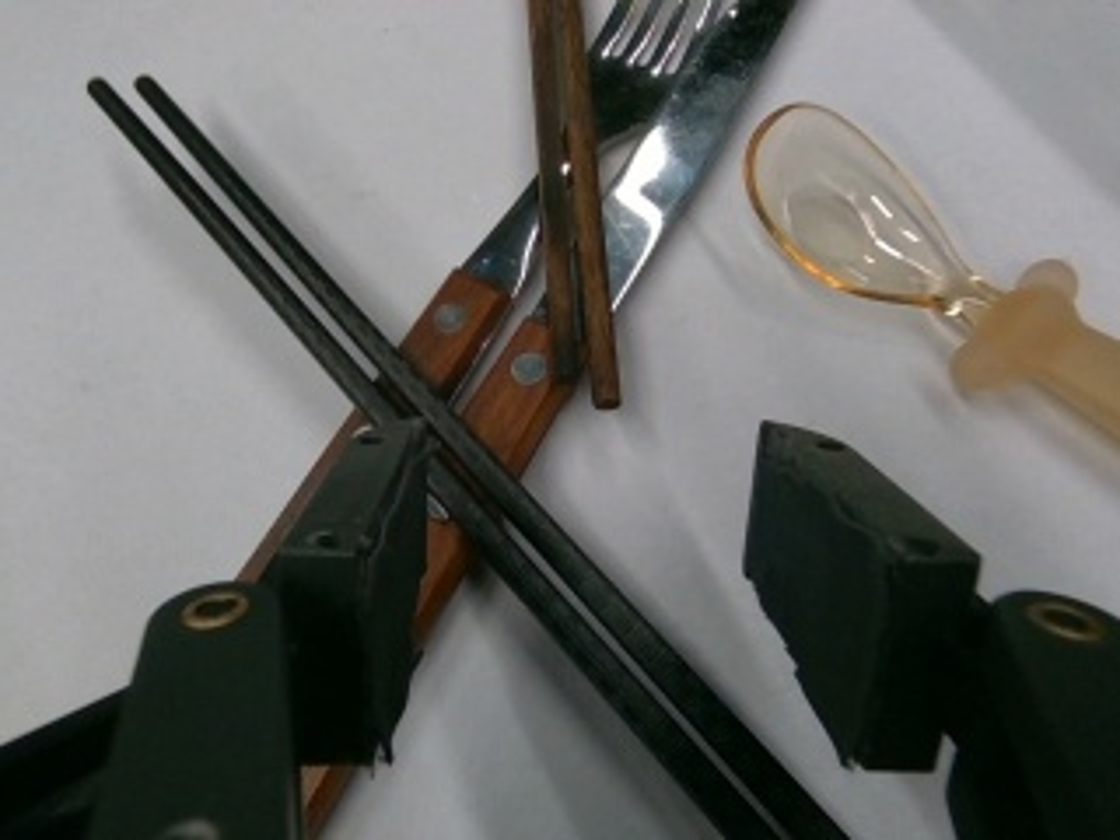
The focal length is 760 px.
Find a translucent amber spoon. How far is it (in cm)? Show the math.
Position in the image: (859, 218)
Opposite edges: (969, 389), (1052, 263)
Apparent size = √((1052 - 969)² + (389 - 263)²) = 151 px
Actual size ≈ 2.6 cm
Depth = focal length × actual size / apparent size = 760 × 2.6 / 151 = 13.1 cm
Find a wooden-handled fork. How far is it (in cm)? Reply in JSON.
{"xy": [631, 36], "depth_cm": 16.4}
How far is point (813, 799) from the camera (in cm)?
10.5
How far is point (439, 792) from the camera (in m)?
0.115
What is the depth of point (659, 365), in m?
0.137
